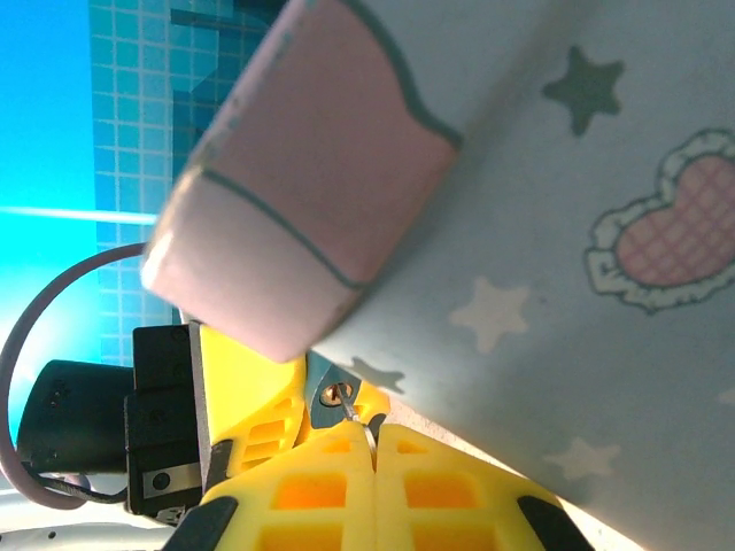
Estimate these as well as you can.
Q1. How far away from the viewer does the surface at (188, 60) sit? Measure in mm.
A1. The surface at (188, 60) sits about 651 millimetres away.

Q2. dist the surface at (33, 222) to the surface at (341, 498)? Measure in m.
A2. The distance is about 0.781 metres.

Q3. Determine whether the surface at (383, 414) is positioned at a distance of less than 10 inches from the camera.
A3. Yep

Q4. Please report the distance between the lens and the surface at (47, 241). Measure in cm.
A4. That's 67.1 centimetres.

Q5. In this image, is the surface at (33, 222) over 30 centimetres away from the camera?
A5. Yep

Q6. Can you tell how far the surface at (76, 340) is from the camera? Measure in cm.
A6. Roughly 70.9 centimetres from the viewpoint.

